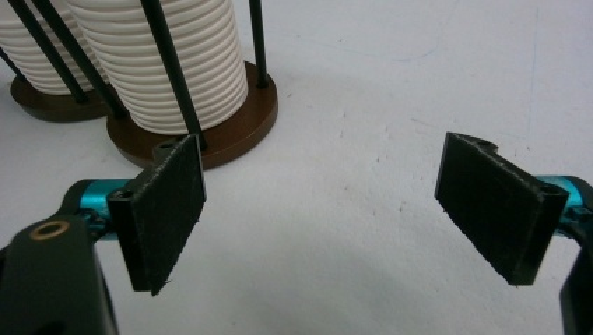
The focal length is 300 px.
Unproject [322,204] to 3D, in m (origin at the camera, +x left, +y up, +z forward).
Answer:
(-0.014, -0.019, 0.156)

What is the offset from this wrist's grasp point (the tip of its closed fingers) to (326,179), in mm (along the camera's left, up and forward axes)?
(-8, 2, 54)

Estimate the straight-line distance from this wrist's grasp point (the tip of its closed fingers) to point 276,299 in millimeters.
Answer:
52

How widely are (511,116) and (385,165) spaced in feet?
0.317

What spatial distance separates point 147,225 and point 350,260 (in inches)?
3.71

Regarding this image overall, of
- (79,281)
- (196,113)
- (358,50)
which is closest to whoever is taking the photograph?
(79,281)

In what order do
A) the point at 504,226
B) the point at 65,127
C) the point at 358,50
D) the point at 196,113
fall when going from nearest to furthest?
the point at 504,226, the point at 196,113, the point at 65,127, the point at 358,50

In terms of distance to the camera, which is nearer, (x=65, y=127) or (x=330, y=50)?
(x=65, y=127)

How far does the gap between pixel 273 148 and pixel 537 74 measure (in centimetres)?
20.5

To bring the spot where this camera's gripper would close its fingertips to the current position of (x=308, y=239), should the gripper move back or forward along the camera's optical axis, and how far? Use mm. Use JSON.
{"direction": "forward", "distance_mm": 32}

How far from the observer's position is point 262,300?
0.415 ft

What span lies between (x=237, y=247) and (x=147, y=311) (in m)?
0.044

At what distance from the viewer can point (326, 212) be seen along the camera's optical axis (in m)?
0.153

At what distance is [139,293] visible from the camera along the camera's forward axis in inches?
5.12

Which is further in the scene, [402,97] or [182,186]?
[402,97]

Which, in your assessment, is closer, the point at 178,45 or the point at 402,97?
the point at 178,45

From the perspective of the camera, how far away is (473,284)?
0.128 metres

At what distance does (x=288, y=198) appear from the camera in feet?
0.523

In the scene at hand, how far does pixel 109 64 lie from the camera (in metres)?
0.148

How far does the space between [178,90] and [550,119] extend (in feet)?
0.729

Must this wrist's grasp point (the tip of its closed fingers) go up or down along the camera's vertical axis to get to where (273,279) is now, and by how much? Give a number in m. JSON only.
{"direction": "down", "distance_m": 0.040}

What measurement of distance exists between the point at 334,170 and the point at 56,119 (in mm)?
188

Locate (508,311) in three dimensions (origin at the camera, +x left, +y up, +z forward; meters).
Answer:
(-0.085, -0.058, 0.120)

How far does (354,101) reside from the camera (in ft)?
0.687

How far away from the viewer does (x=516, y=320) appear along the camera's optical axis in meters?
0.118

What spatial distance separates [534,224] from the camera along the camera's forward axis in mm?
68

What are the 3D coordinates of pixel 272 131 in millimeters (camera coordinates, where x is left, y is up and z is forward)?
(15, 23, 192)
